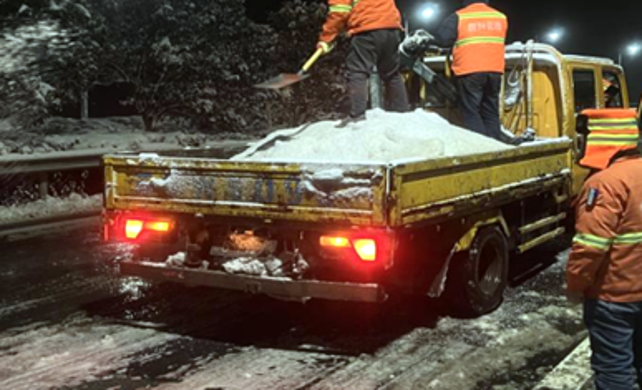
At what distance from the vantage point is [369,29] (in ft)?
21.9

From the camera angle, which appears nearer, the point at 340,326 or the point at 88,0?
the point at 340,326

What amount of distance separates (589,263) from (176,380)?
241 centimetres

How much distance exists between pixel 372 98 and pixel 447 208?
2495mm

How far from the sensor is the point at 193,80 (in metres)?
27.7

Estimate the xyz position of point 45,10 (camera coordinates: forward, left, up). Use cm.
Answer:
(1999, 687, 461)

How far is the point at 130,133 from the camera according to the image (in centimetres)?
2854

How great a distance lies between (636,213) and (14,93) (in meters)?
16.5

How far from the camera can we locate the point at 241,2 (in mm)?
29979

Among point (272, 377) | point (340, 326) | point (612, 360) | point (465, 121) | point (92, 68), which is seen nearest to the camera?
point (612, 360)

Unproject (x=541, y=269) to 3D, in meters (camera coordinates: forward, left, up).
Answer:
(7.37, -2.07, -0.70)

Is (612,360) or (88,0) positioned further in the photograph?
(88,0)

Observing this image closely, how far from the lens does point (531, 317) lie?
5747 millimetres

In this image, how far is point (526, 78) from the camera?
7686mm

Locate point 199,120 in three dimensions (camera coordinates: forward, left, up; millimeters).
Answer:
(28467, 4310, 2681)

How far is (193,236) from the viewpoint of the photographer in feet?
17.8

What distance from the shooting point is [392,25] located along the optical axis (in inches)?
267

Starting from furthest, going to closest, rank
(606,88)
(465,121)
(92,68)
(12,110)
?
(92,68)
(12,110)
(606,88)
(465,121)

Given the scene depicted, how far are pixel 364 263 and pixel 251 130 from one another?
25.8 m

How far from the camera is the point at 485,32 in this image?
22.6 ft

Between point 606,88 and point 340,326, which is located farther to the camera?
point 606,88

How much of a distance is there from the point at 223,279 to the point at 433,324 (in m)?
1.54

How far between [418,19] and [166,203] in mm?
23546
